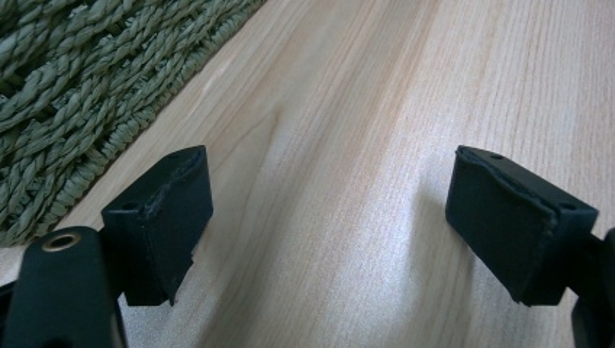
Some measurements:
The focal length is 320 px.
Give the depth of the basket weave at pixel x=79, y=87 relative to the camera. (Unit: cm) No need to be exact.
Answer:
9 centimetres
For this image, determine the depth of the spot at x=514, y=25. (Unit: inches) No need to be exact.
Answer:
6 inches
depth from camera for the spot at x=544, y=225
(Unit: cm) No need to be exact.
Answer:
6 centimetres
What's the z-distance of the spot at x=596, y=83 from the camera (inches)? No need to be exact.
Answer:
5 inches
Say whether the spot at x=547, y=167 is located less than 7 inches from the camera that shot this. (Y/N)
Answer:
Y
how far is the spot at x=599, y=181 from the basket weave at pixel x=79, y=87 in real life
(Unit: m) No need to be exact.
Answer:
0.17 metres
